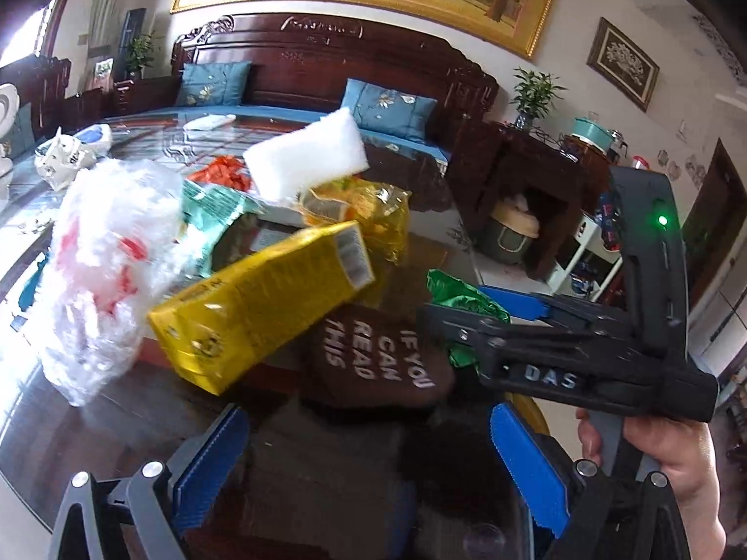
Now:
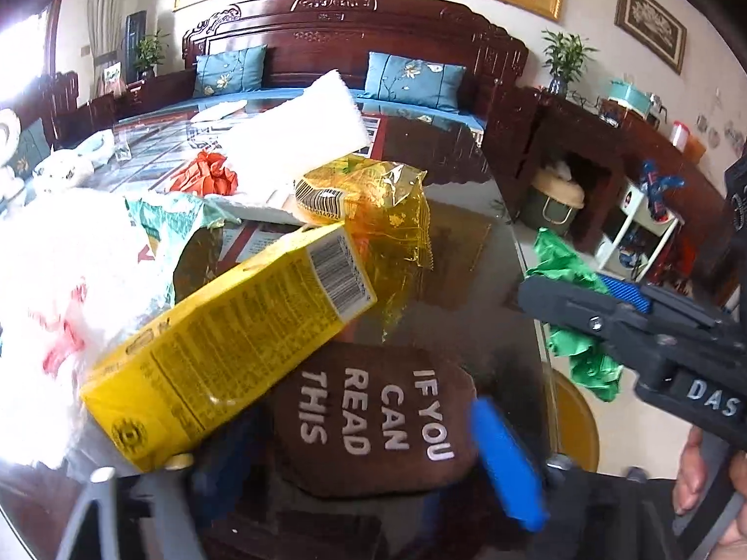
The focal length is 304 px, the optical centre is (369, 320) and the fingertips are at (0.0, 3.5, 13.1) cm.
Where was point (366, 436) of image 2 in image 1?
[370, 369]
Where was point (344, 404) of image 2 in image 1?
[354, 345]
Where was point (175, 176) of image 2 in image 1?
[194, 174]
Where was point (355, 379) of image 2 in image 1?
[362, 328]
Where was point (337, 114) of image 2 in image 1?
[347, 143]
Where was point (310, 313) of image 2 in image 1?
[334, 280]
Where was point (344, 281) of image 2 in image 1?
[355, 262]
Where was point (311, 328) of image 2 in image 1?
[334, 290]
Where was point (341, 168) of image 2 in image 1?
[339, 185]
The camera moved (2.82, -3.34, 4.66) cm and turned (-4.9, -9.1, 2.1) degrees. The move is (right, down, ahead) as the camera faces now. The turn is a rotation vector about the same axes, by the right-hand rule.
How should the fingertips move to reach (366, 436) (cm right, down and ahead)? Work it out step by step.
In image 1: (370, 369)
Lens distortion: small
Without the rotation = (370, 369) rotated by (4.9, 9.1, -2.1) degrees = (420, 342)
Shift in y = 342 - 436 = -94 px
Pixels from centre = 342 - 320 = 22 px
Depth = (focal length * move down - pixels from centre * move ahead) / shift = (304 * (-3.34) - 22 * 4.66) / (-94) = (-1015.36 - 102.52) / (-94) = -1117.88 / (-94) = 11.9 cm
Right of the camera ≈ -0.1 cm
Down from the camera ≈ 4.8 cm
Offset = (right, down, depth) - fingertips = (-0.1, 4.8, 11.9) - (0.0, 3.5, 13.1) = (-0.1, 1.3, -1.2) cm
Between the fingers? yes
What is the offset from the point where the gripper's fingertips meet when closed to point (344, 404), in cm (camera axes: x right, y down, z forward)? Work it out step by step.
In image 1: (354, 345)
Lens distortion: small
Without the rotation = (354, 345) rotated by (4.9, 9.1, -2.1) degrees = (403, 319)
Shift in y = 319 - 404 = -85 px
Pixels from centre = 319 - 320 = -1 px
Depth = (focal length * move down - pixels from centre * move ahead) / shift = (304 * (-3.34) - (-1) * 4.66) / (-85) = (-1015.36 - (-4.66)) / (-85) = -1010.7 / (-85) = 11.9 cm
Right of the camera = (x - centre x) * depth / focal length = (344 - 369) * 11.9 / 304 = -1.0 cm
Down from the camera = (y - centre y) * depth / focal length = (404 - 320) * 11.9 / 304 = 3.3 cm
Offset = (right, down, depth) - fingertips = (-1.0, 3.3, 11.9) - (0.0, 3.5, 13.1) = (-1.0, -0.2, -1.2) cm
Between the fingers? yes
